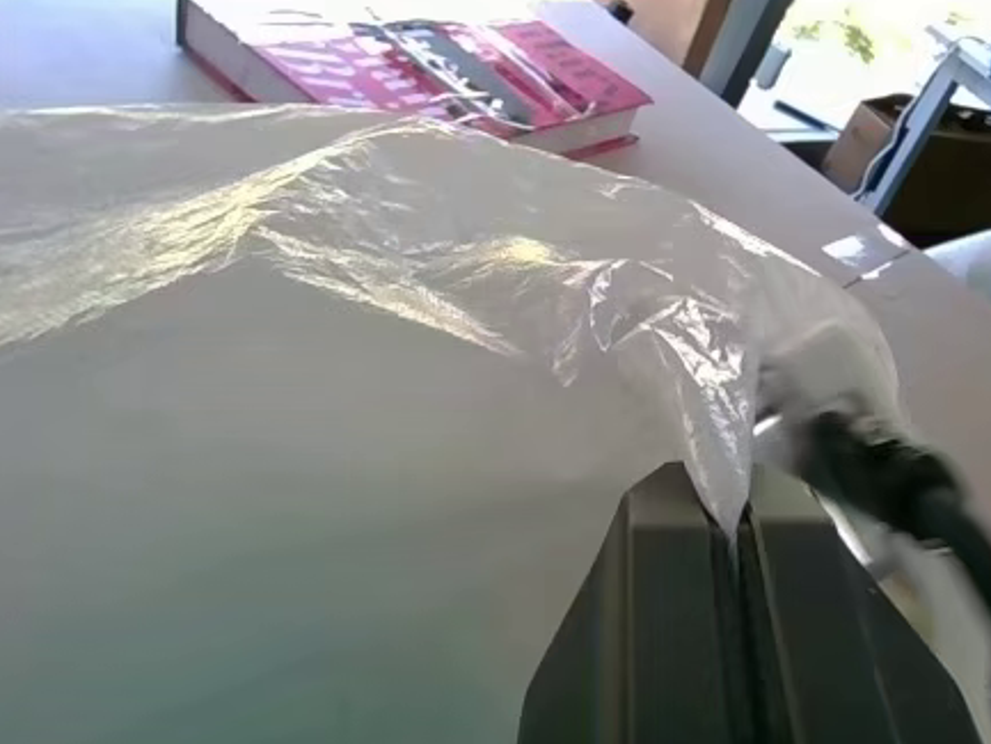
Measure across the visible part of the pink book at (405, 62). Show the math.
True span ≈ 27.0 cm
Edges: (177, 22), (641, 105)
Apparent span = √((641 − 177)² + (105 − 22)²) = 471 px
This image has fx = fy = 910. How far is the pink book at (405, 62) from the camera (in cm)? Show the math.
Distance = focal length × true span ÷ apparent span = 910 × 27.0 ÷ 471 = 52.2 cm
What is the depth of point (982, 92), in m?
1.308
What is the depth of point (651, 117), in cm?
65.9
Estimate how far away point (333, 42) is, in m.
0.484
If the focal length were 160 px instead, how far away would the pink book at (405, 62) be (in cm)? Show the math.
Distance = focal length × true span ÷ apparent span = 160 × 27.0 ÷ 471 = 9.2 cm
